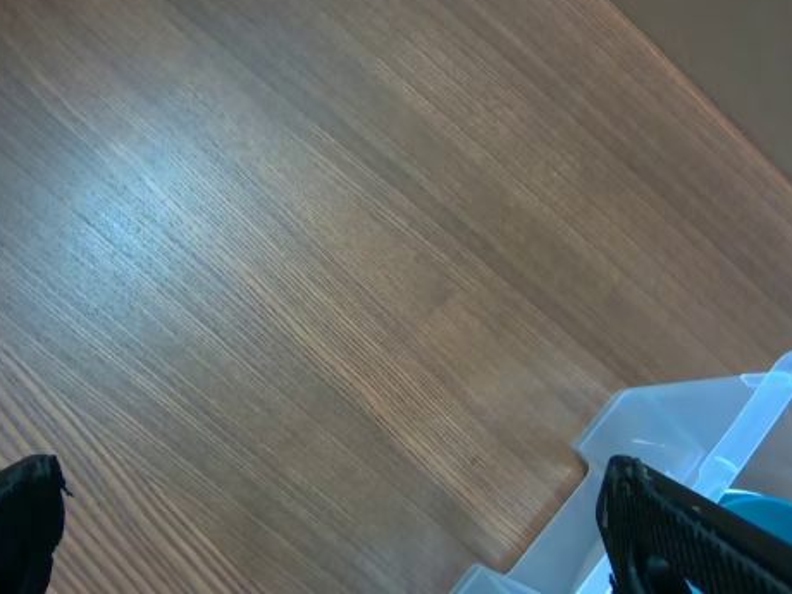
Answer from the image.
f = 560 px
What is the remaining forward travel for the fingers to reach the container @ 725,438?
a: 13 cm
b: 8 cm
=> a
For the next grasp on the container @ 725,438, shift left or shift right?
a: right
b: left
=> a
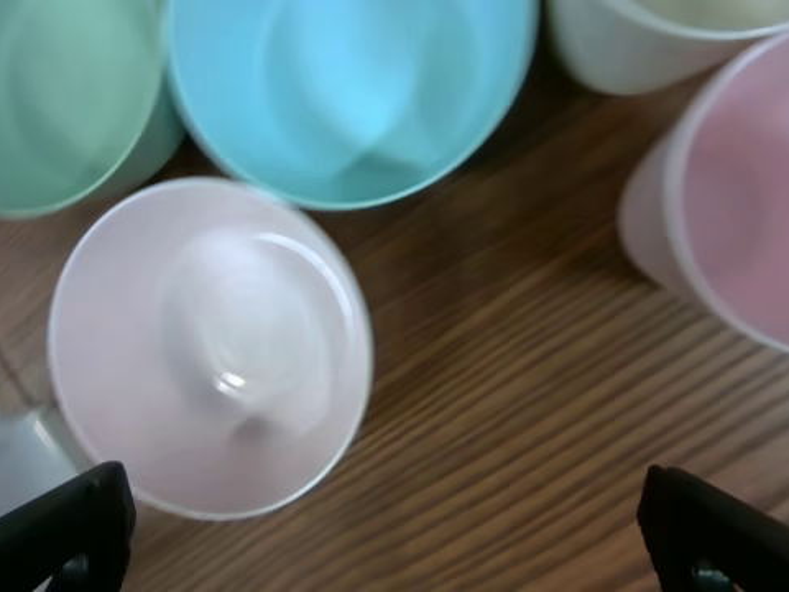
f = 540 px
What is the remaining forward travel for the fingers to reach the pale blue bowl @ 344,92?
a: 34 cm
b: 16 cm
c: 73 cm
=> b
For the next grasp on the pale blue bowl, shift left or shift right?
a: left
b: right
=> a
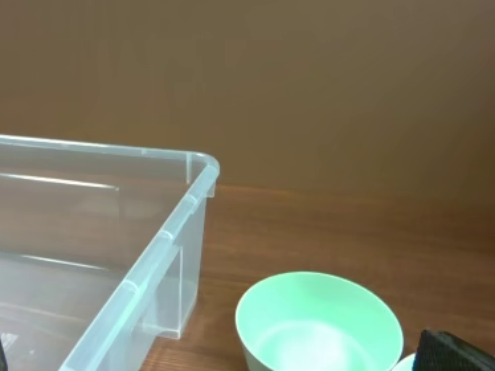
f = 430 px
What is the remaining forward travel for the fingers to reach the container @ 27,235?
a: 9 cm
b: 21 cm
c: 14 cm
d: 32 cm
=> d
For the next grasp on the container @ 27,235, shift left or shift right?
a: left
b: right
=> a
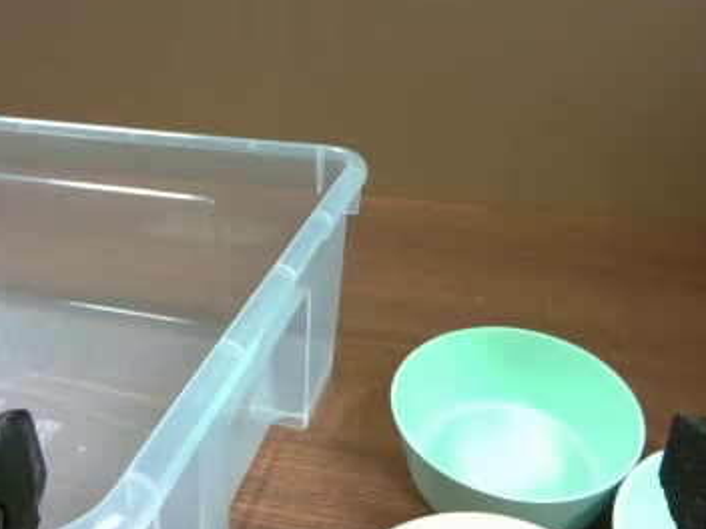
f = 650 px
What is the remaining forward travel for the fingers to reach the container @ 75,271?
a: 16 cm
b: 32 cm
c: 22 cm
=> b
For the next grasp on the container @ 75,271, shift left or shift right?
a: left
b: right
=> a
